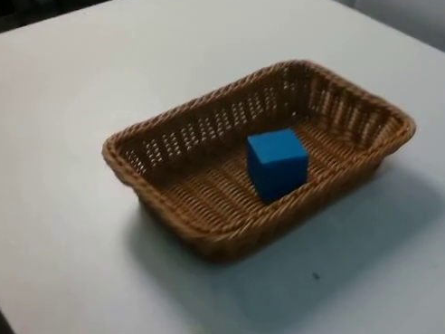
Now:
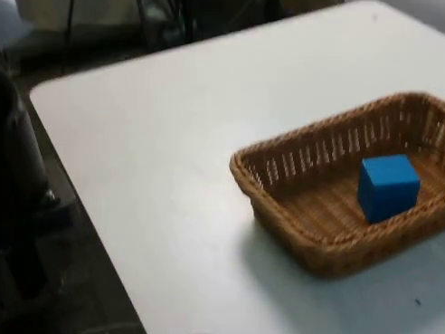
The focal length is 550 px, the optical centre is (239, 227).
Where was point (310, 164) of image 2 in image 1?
[195, 142]
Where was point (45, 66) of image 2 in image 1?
out of view
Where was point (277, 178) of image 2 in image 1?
[160, 160]
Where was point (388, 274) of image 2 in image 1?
[283, 253]
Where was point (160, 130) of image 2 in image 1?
[29, 109]
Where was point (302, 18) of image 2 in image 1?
out of view
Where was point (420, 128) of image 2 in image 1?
[307, 94]
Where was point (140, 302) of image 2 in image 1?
[16, 314]
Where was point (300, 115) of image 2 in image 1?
[185, 84]
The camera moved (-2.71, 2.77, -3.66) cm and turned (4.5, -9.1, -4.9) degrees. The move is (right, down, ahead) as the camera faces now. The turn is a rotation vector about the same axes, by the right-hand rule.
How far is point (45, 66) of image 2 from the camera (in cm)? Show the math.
Match in image 1: out of view, so can't triangulate
Depth ~ 245.0 cm
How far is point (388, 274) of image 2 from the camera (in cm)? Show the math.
Match in image 1: (283, 253)
Lens distortion: small
Corrected for the turn = (283, 253) rotated by (-4.5, 9.1, 4.9) degrees = (369, 305)
Shift in y = 305 - 274 = 31 px
Pixels from centre = 305 - 227 = 78 px
Depth = (focal length * move down - pixels from centre * move ahead) / shift = (550 * 2.77 - 78 * (-3.66)) / 31 = (1523.5 - (-285.48)) / 31 = 1808.98 / 31 = 58.4 cm
